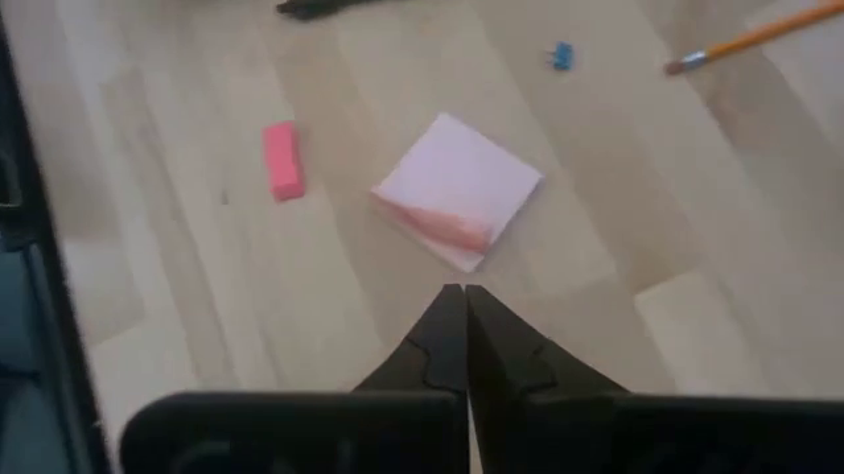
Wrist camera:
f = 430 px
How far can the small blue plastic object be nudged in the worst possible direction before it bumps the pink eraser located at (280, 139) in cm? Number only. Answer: 17.2
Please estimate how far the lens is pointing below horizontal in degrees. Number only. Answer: 78
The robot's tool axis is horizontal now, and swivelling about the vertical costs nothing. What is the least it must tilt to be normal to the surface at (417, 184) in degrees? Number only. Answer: 76
